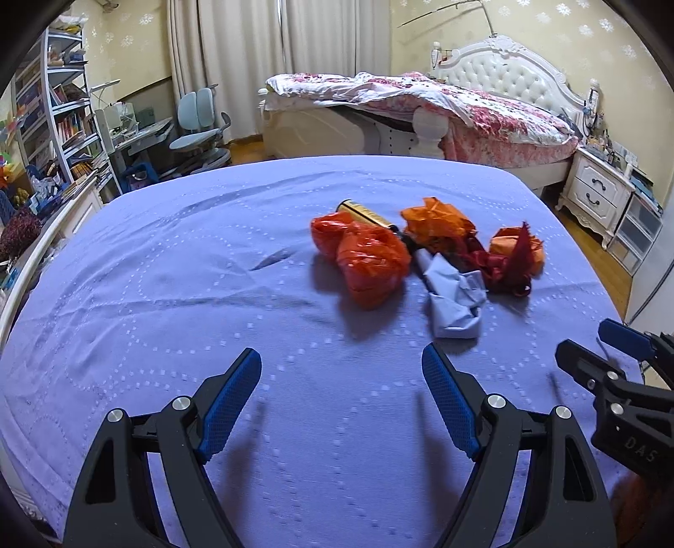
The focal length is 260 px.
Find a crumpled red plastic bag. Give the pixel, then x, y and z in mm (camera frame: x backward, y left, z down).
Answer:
(364, 257), at (-136, -13, -14)

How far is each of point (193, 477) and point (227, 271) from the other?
0.539 ft

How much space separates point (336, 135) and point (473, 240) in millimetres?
952

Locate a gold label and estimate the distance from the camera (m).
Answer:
(368, 216), 0.193 m

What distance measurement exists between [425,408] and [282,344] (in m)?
0.087

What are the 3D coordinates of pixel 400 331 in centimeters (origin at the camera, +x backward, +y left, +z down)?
(-14.7, -3.6, 2.8)

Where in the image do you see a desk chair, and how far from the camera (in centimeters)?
(202, 126), 175.4 centimeters

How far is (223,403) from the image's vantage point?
3.05 inches

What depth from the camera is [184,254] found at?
0.679ft

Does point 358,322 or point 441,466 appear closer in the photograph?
point 441,466

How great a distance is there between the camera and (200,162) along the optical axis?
6.255ft

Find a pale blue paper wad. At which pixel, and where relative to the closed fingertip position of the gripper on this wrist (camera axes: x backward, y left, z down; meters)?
(456, 301), offset (-0.011, -0.070, -0.024)

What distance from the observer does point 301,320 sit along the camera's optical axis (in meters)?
0.156

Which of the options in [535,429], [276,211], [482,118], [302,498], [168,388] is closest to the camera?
[535,429]

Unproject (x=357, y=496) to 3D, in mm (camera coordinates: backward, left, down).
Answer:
(-87, -8, 96)

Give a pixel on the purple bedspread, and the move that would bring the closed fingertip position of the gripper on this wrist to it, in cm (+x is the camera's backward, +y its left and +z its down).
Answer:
(169,295), offset (-4.3, 13.4, -2.6)

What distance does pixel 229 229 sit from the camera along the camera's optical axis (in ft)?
0.747

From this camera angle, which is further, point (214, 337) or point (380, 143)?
point (380, 143)

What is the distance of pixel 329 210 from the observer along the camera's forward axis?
23.9cm

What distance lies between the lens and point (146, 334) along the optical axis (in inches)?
5.82

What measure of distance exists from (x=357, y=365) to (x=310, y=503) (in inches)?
3.06

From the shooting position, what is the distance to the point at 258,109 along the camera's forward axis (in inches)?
84.69
